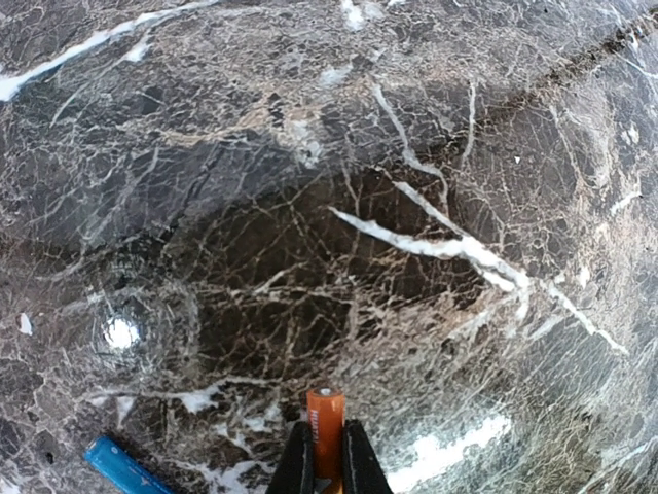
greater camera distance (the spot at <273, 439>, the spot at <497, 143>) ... The spot at <497, 143>
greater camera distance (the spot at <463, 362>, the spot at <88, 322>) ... The spot at <463, 362>
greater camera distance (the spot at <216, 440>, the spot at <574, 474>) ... The spot at <574, 474>
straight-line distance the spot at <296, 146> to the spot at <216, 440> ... 91 mm
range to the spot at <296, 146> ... 102 mm
